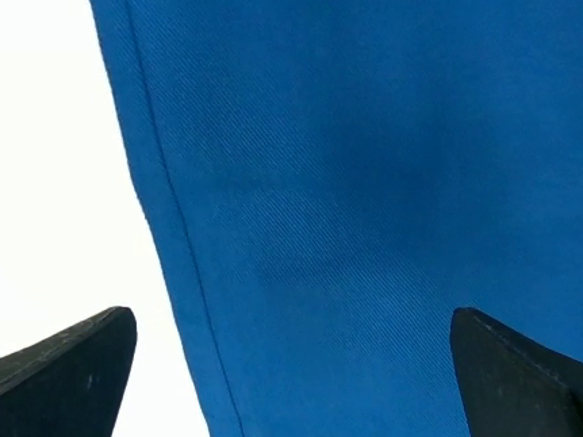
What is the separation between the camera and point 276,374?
23.5cm

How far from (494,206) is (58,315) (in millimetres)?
204

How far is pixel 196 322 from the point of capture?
0.774ft

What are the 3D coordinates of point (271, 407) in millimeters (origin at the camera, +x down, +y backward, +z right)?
(88, -240, -9)

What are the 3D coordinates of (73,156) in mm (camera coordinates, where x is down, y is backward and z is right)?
(-26, -232, -93)

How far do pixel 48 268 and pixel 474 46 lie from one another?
0.674ft

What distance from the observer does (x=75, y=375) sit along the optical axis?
0.372 feet

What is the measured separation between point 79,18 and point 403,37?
0.416ft

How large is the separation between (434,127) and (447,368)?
4.00 inches

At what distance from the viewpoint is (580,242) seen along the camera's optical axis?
0.650 ft

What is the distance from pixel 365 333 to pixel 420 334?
0.02 meters

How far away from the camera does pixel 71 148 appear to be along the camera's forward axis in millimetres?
231

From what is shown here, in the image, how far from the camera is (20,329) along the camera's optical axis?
0.26 metres

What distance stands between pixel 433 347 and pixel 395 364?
0.72 inches

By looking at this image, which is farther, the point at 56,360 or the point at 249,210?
the point at 249,210

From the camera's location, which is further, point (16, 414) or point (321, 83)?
point (321, 83)

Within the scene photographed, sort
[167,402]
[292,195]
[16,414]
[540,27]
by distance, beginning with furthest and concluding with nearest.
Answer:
1. [167,402]
2. [292,195]
3. [540,27]
4. [16,414]

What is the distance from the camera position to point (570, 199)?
0.640 ft

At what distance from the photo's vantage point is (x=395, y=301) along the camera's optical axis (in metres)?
0.22

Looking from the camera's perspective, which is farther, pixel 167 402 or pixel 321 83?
pixel 167 402

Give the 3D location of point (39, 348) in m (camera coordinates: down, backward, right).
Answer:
(0.027, -0.110, -0.053)

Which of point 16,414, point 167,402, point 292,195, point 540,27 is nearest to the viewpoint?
point 16,414

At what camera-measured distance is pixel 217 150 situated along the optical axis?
216 mm
